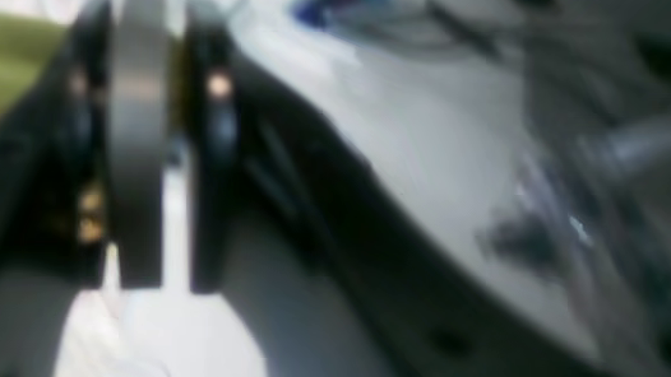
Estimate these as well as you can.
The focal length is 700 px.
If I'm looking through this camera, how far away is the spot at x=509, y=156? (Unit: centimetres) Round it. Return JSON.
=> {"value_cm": 93}
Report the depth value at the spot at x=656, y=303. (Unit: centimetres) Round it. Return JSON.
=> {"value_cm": 99}
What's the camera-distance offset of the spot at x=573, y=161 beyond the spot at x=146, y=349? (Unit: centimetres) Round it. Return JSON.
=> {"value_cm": 48}
